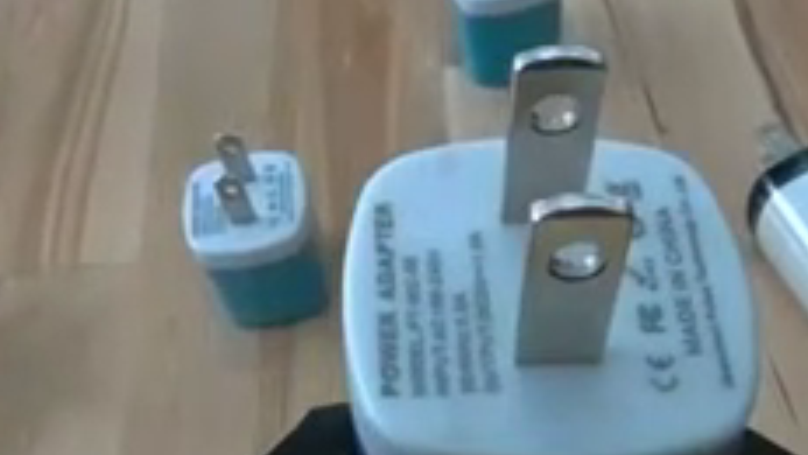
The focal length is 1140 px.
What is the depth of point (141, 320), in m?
0.302
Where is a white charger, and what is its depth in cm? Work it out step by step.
Pixel: (547, 330)
Edges: (349, 355), (753, 324)
Size in pixels = sqrt((753 - 349)**2 + (355 - 324)**2) = 405 px
Real size ~ 2.8 cm
Distance = focal length * real size / size in pixels = 1140 * 2.8 / 405 = 7.9 cm
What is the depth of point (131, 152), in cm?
33.8
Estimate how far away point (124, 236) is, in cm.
32.0
